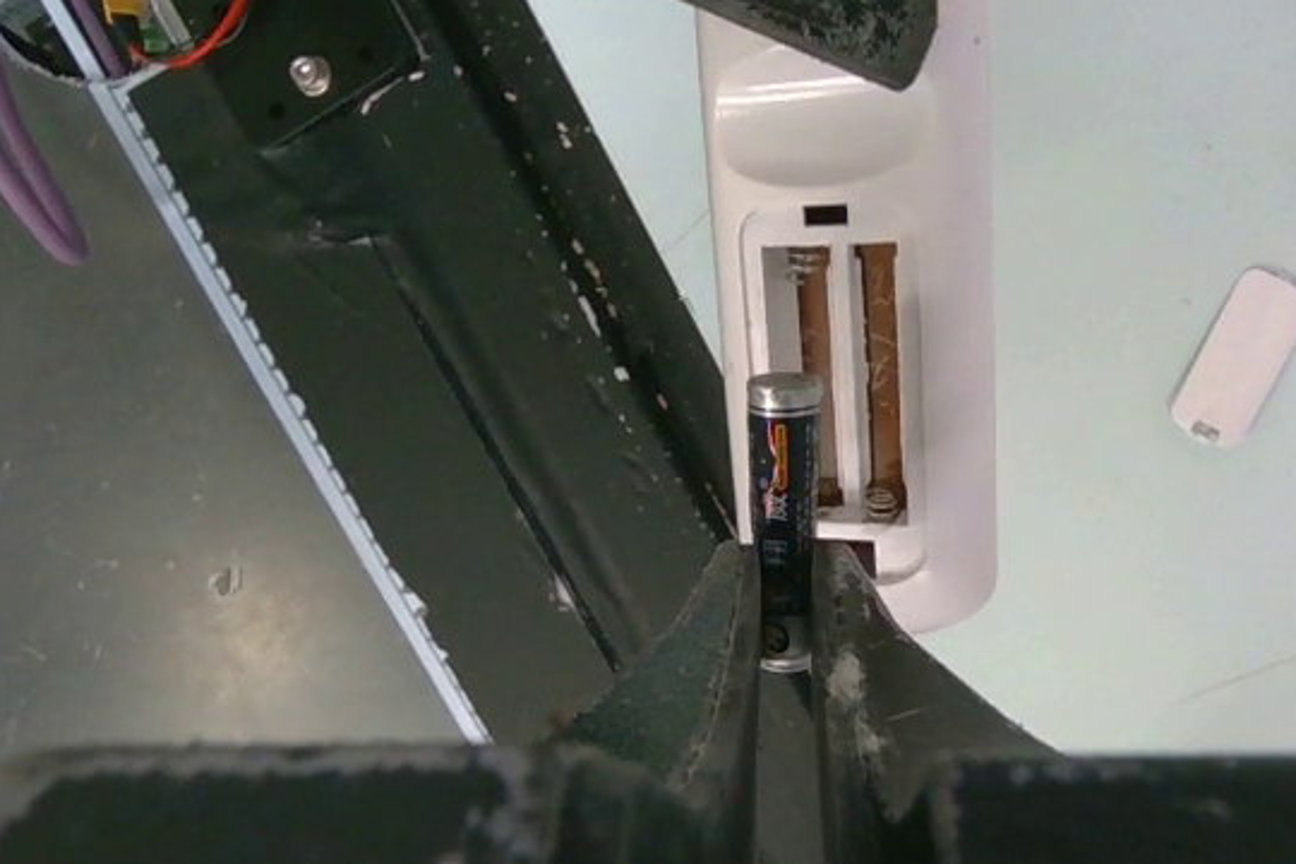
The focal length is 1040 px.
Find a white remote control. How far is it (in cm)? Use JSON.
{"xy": [949, 320], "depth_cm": 15.5}
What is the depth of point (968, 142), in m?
0.149
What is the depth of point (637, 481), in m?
0.387
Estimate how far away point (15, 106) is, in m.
0.388
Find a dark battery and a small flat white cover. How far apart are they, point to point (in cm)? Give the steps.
Dark battery: at (786, 466), depth ~ 13.2 cm
Small flat white cover: at (1242, 356), depth ~ 36.0 cm
Difference across the image ~ 16.2 cm
Depth difference = 36.0 - 13.2 = 22.8 cm
Straight-line distance = sqrt(difference across the image**2 + depth difference**2) = sqrt(16.2**2 + 22.8**2) = 28.0 cm
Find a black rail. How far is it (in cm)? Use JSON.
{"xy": [368, 320], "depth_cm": 38.5}
